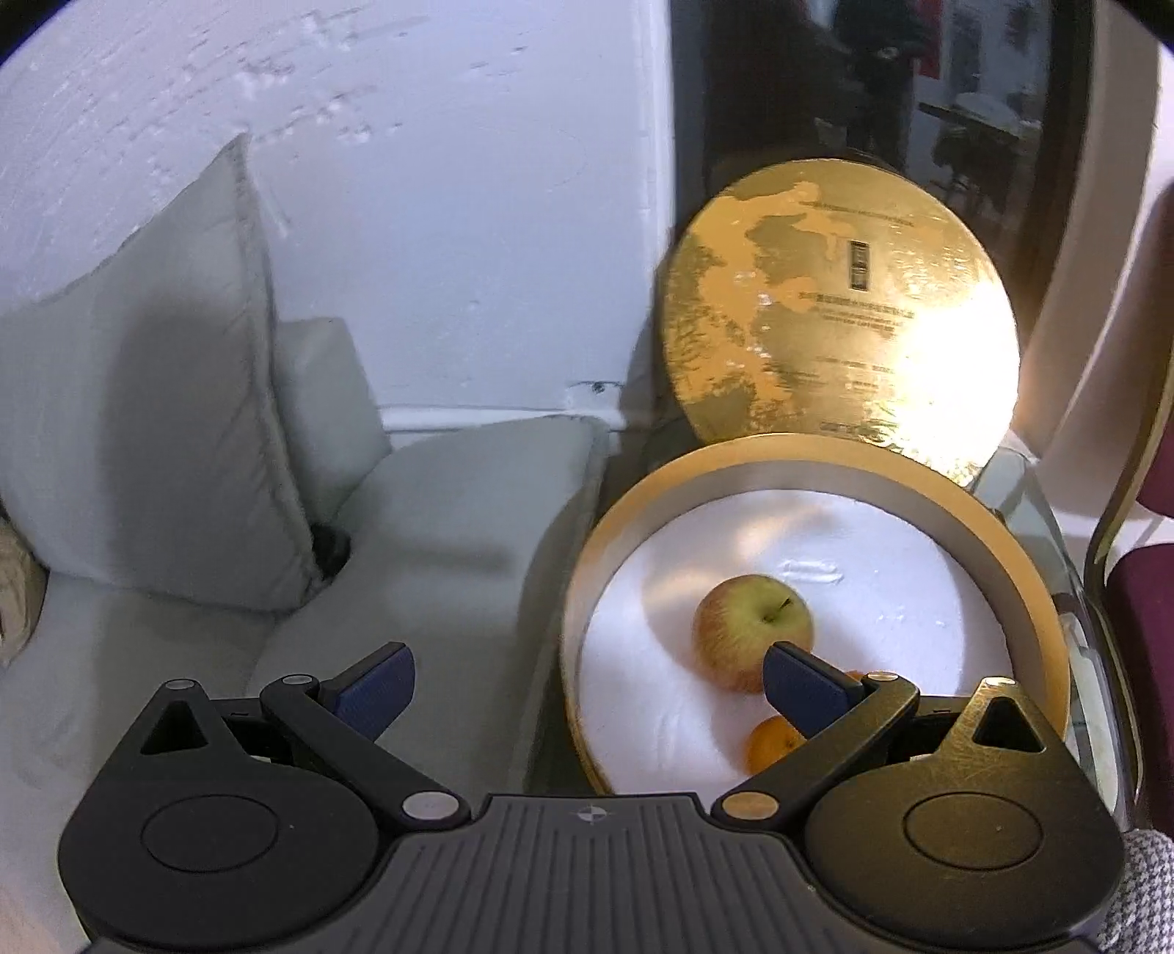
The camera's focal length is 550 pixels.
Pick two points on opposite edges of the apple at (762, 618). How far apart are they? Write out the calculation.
Physical span ≈ 7.5 cm
Edges: (702, 669), (795, 591)
Span in pixels = √((795 − 702)² + (669 − 591)²) = 121 px
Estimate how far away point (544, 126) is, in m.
0.370
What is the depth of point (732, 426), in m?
0.467
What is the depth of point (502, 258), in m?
0.469
